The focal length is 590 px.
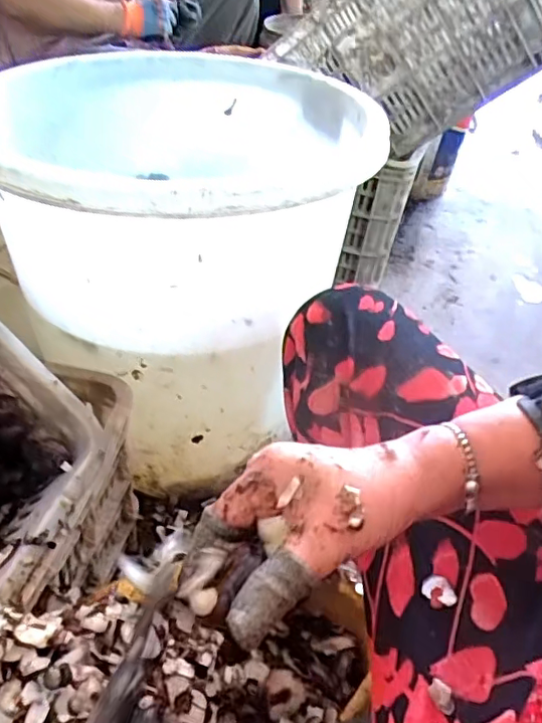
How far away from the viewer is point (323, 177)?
778mm

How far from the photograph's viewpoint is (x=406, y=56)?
42.11 inches

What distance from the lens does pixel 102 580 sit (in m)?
0.637

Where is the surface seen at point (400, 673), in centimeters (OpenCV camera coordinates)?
(7.1, 17.1, 32.6)

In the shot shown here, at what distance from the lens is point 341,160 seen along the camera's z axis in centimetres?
72.9

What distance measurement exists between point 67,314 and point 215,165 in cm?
42.7

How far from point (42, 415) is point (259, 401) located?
0.932 feet

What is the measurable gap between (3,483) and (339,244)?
15.57 inches

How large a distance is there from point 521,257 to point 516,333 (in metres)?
0.339

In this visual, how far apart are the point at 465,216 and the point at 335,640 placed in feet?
4.819

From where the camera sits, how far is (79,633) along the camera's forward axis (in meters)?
0.404

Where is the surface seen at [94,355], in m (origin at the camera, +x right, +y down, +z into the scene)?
(-0.198, -0.007, 0.647)

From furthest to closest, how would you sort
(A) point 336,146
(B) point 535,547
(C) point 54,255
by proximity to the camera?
(A) point 336,146 > (C) point 54,255 > (B) point 535,547

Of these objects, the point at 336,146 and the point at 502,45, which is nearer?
the point at 336,146

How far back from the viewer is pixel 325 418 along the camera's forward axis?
0.458 metres

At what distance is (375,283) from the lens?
1.303 meters

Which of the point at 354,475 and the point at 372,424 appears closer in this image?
the point at 354,475

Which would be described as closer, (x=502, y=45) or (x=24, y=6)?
(x=502, y=45)

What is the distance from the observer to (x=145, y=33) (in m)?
1.370

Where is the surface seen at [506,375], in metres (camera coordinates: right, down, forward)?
(0.465, 0.028, 1.177)

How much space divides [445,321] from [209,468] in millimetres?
730

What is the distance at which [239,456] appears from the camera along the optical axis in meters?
0.790

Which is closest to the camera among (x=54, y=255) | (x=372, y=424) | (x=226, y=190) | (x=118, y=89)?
(x=372, y=424)
